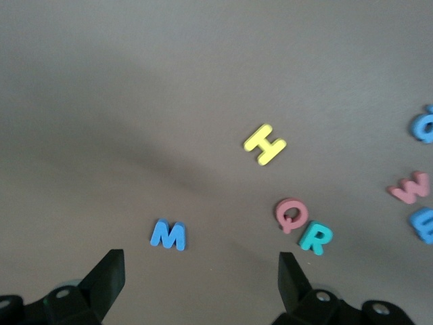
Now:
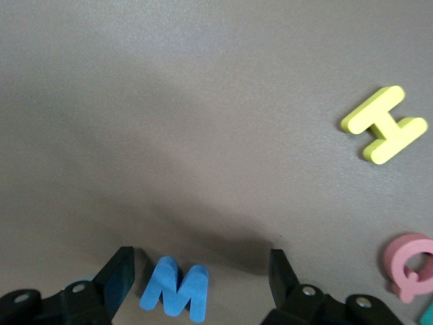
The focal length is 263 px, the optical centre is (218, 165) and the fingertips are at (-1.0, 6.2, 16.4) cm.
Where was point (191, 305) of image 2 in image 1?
[176, 242]
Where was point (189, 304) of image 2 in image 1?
[175, 242]
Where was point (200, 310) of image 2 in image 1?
[181, 244]
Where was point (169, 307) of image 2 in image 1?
[165, 244]
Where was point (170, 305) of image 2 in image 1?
[166, 242]
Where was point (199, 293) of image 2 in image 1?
[180, 236]
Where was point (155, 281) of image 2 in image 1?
[156, 231]
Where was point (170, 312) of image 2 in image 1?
[166, 246]
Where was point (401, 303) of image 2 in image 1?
[285, 234]
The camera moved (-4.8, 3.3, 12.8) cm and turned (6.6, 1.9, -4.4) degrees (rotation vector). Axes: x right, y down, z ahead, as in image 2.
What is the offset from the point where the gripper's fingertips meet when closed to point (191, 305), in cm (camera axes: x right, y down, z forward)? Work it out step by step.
Match in image 1: (176, 242)
Lens distortion: small
With the camera's turn undone = (176, 242) rotated by (-6.6, -1.9, 4.4) degrees = (158, 273)
Shift in x = 158 - 191 = -33 px
Pixels from centre = 158 - 218 = -60 px
Depth = (focal length * move right - pixels from centre * move ahead) / shift = (263 * (-4.8) - (-60) * 12.8) / (-33) = (-1262.4 - (-768)) / (-33) = -494.4 / (-33) = 15.0 cm
Right of the camera = (x - centre x) * depth / focal length = (191 - 218) * 15.0 / 263 = -1.5 cm
Down from the camera = (y - centre y) * depth / focal length = (305 - 165) * 15.0 / 263 = 8.0 cm
Offset = (right, down, depth) - fingertips = (-1.5, 8.0, 15.0) - (-1.0, 6.2, 16.4) = (-0.5, 1.8, -1.4) cm
Between the fingers? maybe
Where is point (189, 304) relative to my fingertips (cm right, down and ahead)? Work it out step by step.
Match in image 1: (175, 242)
Lens distortion: small
With the camera's turn undone = (175, 242) rotated by (-6.6, -1.9, 4.4) degrees = (157, 273)
Shift in x = 157 - 189 = -32 px
Pixels from centre = 157 - 218 = -61 px
Depth = (focal length * move right - pixels from centre * move ahead) / shift = (263 * (-4.8) - (-61) * 12.8) / (-32) = (-1262.4 - (-780.8)) / (-32) = -481.6 / (-32) = 15.1 cm
Right of the camera = (x - centre x) * depth / focal length = (189 - 218) * 15.1 / 263 = -1.7 cm
Down from the camera = (y - centre y) * depth / focal length = (304 - 165) * 15.1 / 263 = 8.0 cm
Offset = (right, down, depth) - fingertips = (-1.7, 8.0, 15.1) - (-1.0, 6.2, 16.4) = (-0.7, 1.8, -1.3) cm
Between the fingers? maybe
